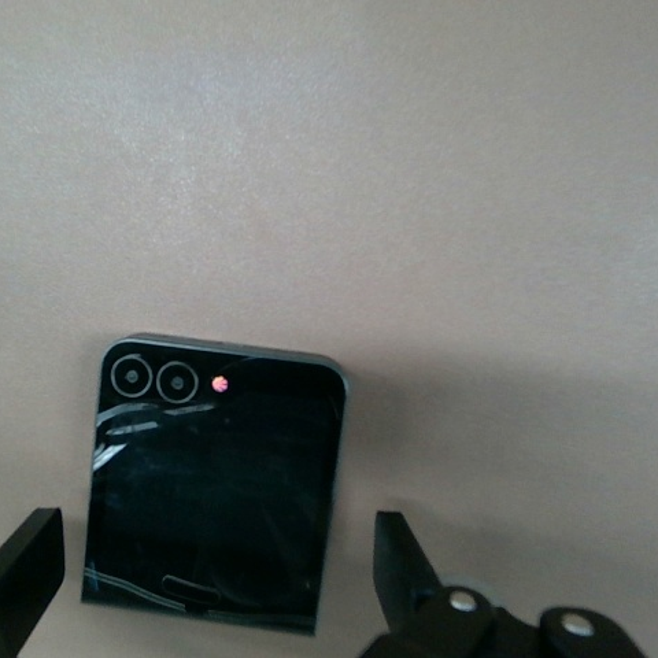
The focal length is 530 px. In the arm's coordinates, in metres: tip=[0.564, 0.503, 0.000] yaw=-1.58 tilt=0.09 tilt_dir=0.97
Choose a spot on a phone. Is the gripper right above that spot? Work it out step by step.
Phone: at (217, 446)
Spot straight below the gripper: (223, 524)
Error right in the picture ≈ 0.000 m
Error up in the picture ≈ 0.027 m
Picture right, in the arm's axes = (cos(yaw), sin(yaw)) = (cos(-1.58), sin(-1.58)) = (-0.009, -1.000)
Picture up, in the arm's axes = (-sin(yaw), cos(yaw)) = (1.000, -0.009)
Move = error right × picture right + error up × picture up = 0.000 × (-0.009, -1.000) + 0.027 × (1.000, -0.009) = (0.027, 0.000) m
Target = tip + move = (0.564, 0.503) + (0.027, 0.000) = (0.591, 0.503) m
Length of the move = √(0.027² + 0.000²) = 0.027 m
Lined up (within 0.02 m)? 0.027 ≥ 0.02, so no
